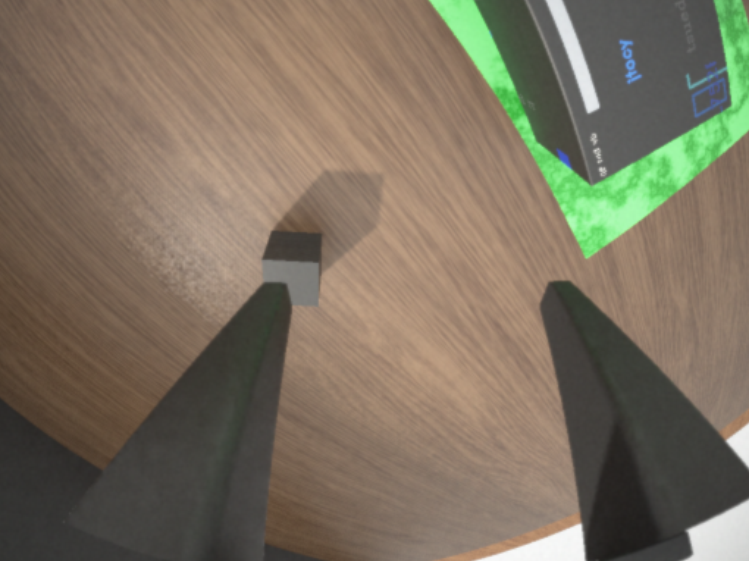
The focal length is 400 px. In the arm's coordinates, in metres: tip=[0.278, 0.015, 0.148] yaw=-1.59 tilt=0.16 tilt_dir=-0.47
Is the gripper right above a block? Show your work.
Block: pixel (294, 265)
Where the gripper would land: (382, 136)
Gap right in the image ≈ -0.055 m
Gap up in the image ≈ -0.066 m
Image right, in the arm's axes = (cos(yaw), sin(yaw)) = (cos(-1.59), sin(-1.59)) = (-0.019, -1.000)
Image up, in the arm's axes = (-sin(yaw), cos(yaw)) = (1.000, -0.019)
Move = gap right × image right + gap up × image up = -0.055 × (-0.019, -1.000) + (-0.066) × (1.000, -0.019) = (-0.065, 0.056) m
New position = tip + move = (0.278, 0.015) + (-0.065, 0.056) = (0.213, 0.071) m
Length of the move = √((-0.065)² + 0.056²) = 0.086 m
Lined up (within 0.02 m)? 0.086 ≥ 0.02, so no
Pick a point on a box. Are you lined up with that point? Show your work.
Box: pixel (607, 33)
Where the gripper would land: (382, 136)
Gap right in the image ≈ 0.093 m
Gap up in the image ≈ 0.073 m
Image right, in the arm's axes = (cos(yaw), sin(yaw)) = (cos(-1.59), sin(-1.59)) = (-0.019, -1.000)
Image up, in the arm's axes = (-sin(yaw), cos(yaw)) = (1.000, -0.019)
Move = gap right × image right + gap up × image up = 0.093 × (-0.019, -1.000) + 0.073 × (1.000, -0.019) = (0.071, -0.094) m
New position = tip + move = (0.278, 0.015) + (0.071, -0.094) = (0.349, -0.079) m
Length of the move = √(0.071² + (-0.094)²) = 0.118 m
Lined up (within 0.02 m)? 0.118 ≥ 0.02, so no
